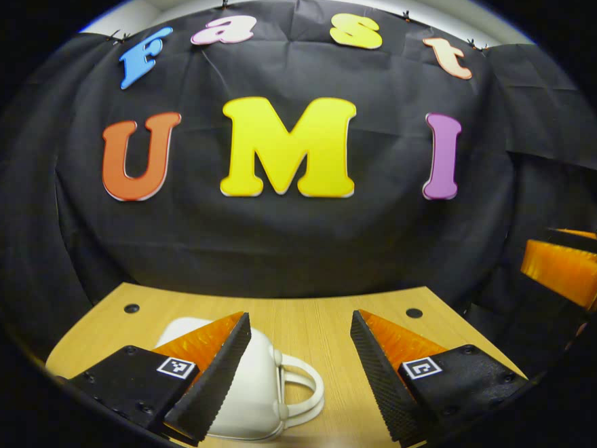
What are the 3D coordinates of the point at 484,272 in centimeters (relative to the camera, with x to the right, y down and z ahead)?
(76.2, 23.2, 62.3)

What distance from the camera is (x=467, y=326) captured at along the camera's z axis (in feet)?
1.285

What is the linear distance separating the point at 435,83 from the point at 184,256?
3.332ft

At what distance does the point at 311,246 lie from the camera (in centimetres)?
57.5

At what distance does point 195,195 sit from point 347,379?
23.29 inches

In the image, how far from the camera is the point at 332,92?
47.8 cm

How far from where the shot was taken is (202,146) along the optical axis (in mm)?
481

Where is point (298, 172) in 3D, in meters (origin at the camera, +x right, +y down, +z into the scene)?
(-0.001, -0.146, 0.521)

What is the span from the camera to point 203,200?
51.4 cm

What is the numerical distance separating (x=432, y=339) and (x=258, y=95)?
0.833m

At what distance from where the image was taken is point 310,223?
55.7 centimetres

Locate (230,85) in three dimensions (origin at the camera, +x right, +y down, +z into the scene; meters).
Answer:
(-0.189, -0.420, 0.447)

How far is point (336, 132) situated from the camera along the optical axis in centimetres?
50.3

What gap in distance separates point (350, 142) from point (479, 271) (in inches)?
30.35

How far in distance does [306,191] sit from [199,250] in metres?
0.343

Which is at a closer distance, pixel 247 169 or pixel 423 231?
pixel 247 169

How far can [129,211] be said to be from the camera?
491mm

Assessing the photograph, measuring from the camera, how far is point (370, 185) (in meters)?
0.548

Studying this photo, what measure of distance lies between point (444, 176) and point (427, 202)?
0.374ft

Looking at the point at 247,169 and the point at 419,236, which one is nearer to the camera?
the point at 247,169
